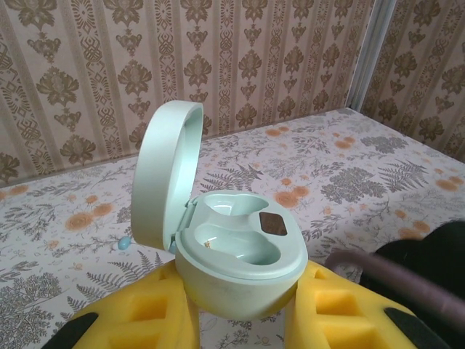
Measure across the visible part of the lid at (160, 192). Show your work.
Physical span ≈ 4.3 cm
Opposite edges: (150, 245), (179, 101)
Span in pixels = √((179 − 150)² + (245 − 101)²) = 147 px
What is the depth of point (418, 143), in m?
0.756
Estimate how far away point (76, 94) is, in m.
0.545
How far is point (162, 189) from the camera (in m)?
0.065
